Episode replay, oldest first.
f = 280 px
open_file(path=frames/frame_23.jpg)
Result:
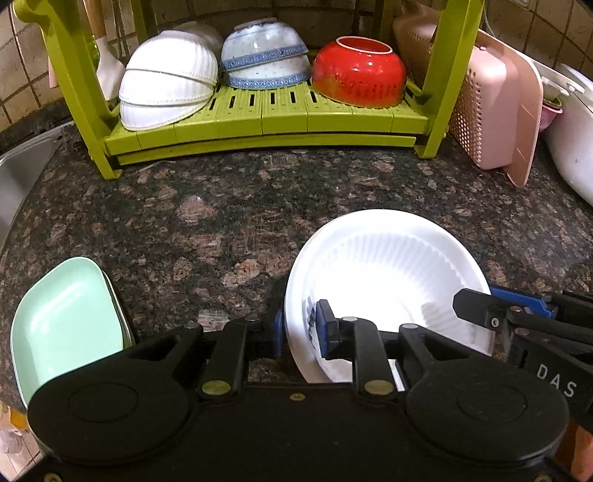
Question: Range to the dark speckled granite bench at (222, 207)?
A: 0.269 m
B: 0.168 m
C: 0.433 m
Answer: A

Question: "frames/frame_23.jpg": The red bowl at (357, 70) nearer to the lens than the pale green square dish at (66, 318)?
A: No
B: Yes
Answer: A

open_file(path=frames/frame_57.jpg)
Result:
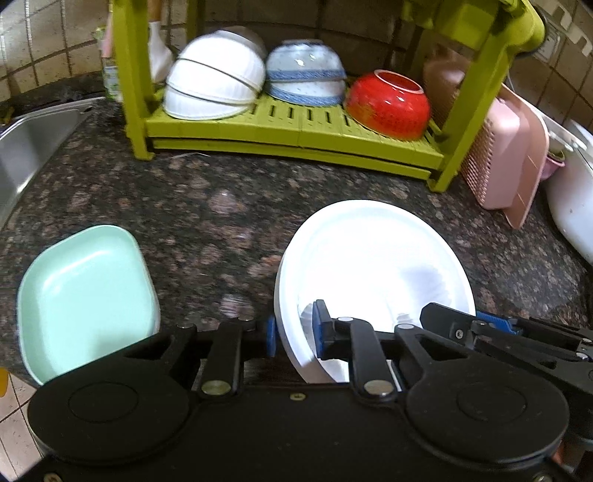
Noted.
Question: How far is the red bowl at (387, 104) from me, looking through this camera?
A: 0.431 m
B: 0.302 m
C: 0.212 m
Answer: B

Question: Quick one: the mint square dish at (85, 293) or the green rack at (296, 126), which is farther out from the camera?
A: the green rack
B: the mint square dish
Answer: A

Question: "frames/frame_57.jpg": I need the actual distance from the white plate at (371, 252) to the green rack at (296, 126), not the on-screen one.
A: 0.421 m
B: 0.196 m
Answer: B

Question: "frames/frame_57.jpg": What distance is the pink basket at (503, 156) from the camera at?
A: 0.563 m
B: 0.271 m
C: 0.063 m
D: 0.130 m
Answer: B

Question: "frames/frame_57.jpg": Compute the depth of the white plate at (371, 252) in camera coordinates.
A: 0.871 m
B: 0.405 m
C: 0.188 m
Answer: C

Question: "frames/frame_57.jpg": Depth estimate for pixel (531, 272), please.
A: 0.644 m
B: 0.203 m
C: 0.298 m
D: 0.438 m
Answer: C

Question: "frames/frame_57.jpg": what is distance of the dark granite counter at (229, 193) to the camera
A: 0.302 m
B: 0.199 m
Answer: A

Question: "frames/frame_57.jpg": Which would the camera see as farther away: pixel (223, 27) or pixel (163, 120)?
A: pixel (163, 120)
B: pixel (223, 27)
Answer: B

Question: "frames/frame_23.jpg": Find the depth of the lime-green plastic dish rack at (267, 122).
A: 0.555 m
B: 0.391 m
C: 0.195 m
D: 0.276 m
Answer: D

